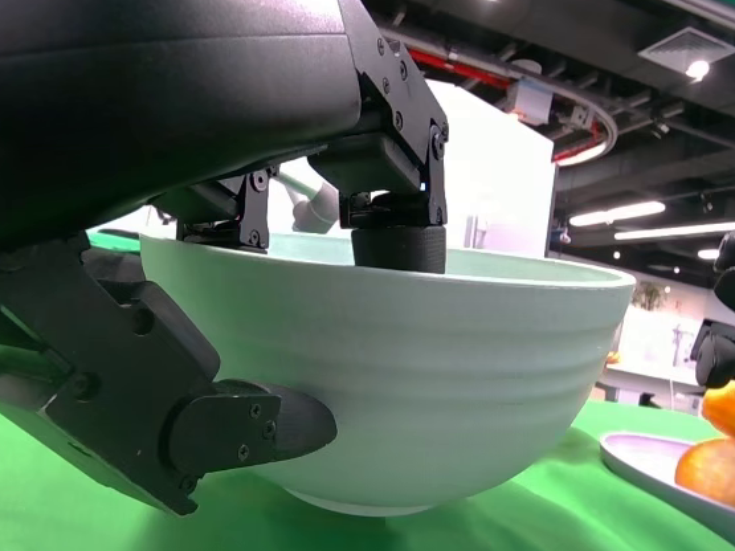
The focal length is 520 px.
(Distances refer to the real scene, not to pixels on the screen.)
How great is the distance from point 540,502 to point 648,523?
0.055 m

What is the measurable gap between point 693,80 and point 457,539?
16.917 ft

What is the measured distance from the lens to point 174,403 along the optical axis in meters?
0.102

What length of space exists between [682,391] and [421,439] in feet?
4.299

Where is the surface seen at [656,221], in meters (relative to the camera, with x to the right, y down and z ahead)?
(3.424, -0.637, 6.041)

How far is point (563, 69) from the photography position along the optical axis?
187.99 inches

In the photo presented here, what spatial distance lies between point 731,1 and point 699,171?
2.613 m

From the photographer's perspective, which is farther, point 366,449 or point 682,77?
point 682,77

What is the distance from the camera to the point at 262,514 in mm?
215

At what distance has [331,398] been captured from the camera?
0.497 ft

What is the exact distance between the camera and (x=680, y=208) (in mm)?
5910

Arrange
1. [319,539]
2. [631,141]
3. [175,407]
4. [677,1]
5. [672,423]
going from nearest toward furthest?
[175,407] → [319,539] → [672,423] → [677,1] → [631,141]

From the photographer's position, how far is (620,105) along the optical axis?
496.1 centimetres

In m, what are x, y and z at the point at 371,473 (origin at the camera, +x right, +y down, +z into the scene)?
(0.001, 0.064, 0.169)

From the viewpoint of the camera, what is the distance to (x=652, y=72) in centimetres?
428.6

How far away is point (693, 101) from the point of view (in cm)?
449.4

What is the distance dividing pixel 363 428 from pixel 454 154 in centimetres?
210.0

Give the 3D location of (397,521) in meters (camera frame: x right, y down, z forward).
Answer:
(0.013, 0.109, 0.229)

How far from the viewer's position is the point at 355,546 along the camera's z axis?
202mm

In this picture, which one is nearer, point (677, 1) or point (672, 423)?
point (672, 423)

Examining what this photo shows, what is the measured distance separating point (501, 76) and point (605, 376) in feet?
14.384

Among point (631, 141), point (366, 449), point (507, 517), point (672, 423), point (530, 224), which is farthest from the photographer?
point (631, 141)

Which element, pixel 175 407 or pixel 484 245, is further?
pixel 484 245
